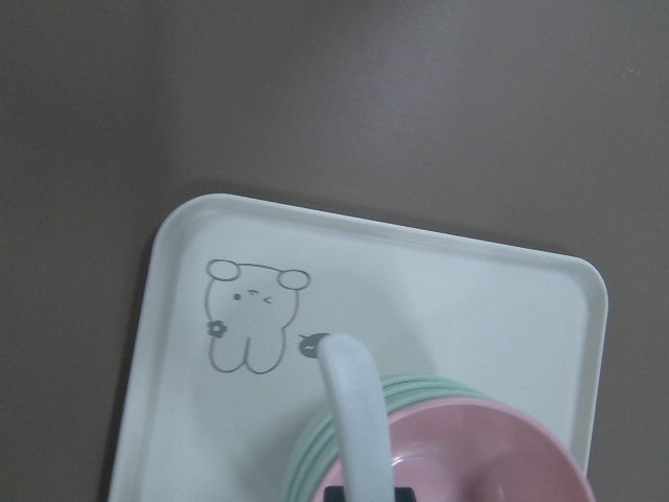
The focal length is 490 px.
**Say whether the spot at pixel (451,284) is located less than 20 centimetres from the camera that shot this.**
nope

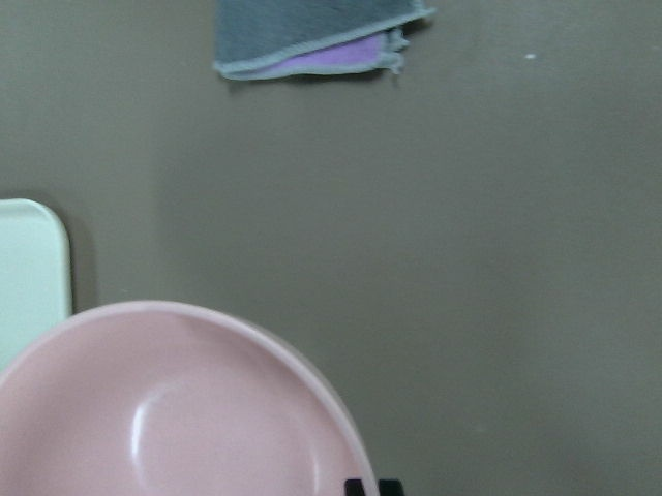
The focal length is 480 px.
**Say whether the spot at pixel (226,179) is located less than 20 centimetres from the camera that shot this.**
nope

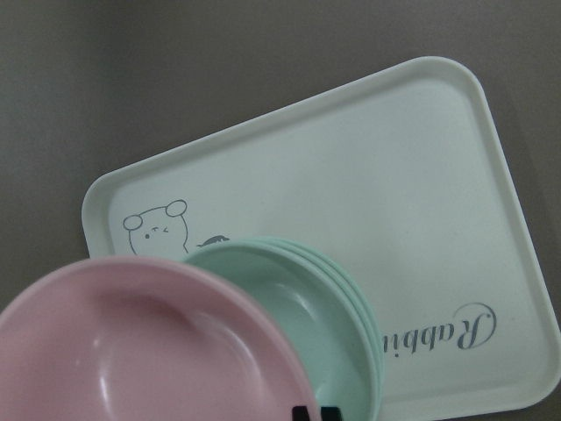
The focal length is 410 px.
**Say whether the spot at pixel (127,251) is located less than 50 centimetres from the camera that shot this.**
yep

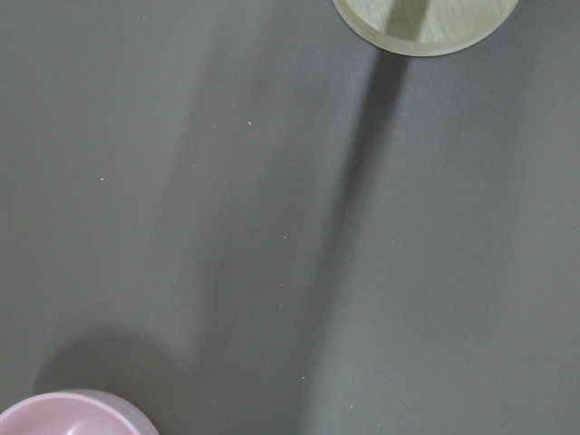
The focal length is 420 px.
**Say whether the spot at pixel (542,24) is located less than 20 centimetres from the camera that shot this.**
nope

